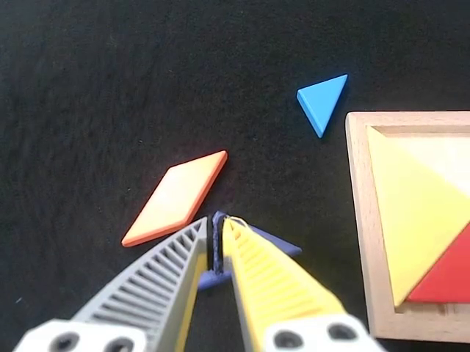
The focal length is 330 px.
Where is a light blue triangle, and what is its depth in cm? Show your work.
Position in the image: (323, 103)
Opposite edges: (297, 90), (335, 107)
Size in the image = √((335 − 297)² + (107 − 90)²) = 42 px
True size ≈ 2.5 cm
Depth = focal length × true size ÷ size in the image = 330 × 2.5 ÷ 42 = 19.6 cm
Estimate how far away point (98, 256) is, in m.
0.18
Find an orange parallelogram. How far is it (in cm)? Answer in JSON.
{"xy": [176, 196], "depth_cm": 18.6}
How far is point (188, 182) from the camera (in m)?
0.19
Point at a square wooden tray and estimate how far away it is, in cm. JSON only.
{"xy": [358, 213], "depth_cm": 17.3}
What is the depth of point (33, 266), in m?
0.19
